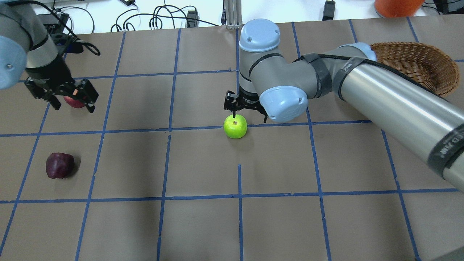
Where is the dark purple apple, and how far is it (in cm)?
(59, 165), 79.0 cm
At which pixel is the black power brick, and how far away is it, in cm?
(191, 23), 116.8 cm
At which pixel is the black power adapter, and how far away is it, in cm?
(328, 11), 115.7 cm
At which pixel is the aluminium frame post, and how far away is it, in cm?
(233, 19), 102.6 cm
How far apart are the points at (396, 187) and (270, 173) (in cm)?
38.4
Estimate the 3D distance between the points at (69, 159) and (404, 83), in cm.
90.5
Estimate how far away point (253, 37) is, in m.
0.462
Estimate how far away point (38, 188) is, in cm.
83.3
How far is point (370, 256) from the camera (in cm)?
70.1
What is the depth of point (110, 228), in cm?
76.7
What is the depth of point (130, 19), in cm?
122.1
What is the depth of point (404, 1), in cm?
104.2
